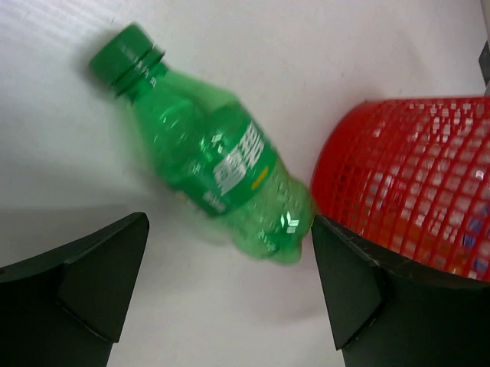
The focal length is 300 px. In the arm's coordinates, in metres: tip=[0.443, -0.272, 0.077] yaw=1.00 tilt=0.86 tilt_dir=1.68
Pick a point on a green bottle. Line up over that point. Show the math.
Green bottle: at (215, 164)
Going straight down, the gripper lands at: (212, 211)
Error right in the image ~ -0.001 m
Error up in the image ~ 0.027 m
Image right, in the arm's axes = (cos(yaw), sin(yaw)) = (cos(1.00), sin(1.00)) = (0.540, 0.841)
Image up, in the arm's axes = (-sin(yaw), cos(yaw)) = (-0.841, 0.540)
Move = error right * image right + error up * image up = -0.001 * (0.540, 0.841) + 0.027 * (-0.841, 0.540) = (-0.023, 0.014) m
New position = tip + move = (0.443, -0.272) + (-0.023, 0.014) = (0.420, -0.258) m
Length of the move = sqrt((-0.023)**2 + 0.014**2) = 0.027 m
Lined up to begin with (within 0.02 m)? 0.027 >= 0.02, so no
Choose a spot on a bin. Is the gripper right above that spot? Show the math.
Bin: at (413, 176)
Going straight down, the gripper lands at: (212, 211)
Error right in the image ~ 0.155 m
Error up in the image ~ -0.006 m, after correcting for the viewing angle (in raw pixels, the point is above the landing spot)
Image right, in the arm's axes = (cos(yaw), sin(yaw)) = (cos(1.00), sin(1.00)) = (0.540, 0.841)
Image up, in the arm's axes = (-sin(yaw), cos(yaw)) = (-0.841, 0.540)
Move = error right * image right + error up * image up = 0.155 * (0.540, 0.841) + (-0.006) * (-0.841, 0.540) = (0.089, 0.127) m
New position = tip + move = (0.443, -0.272) + (0.089, 0.127) = (0.532, -0.145) m
Length of the move = sqrt(0.089**2 + 0.127**2) = 0.155 m
Lined up (within 0.02 m)? 0.155 >= 0.02, so no
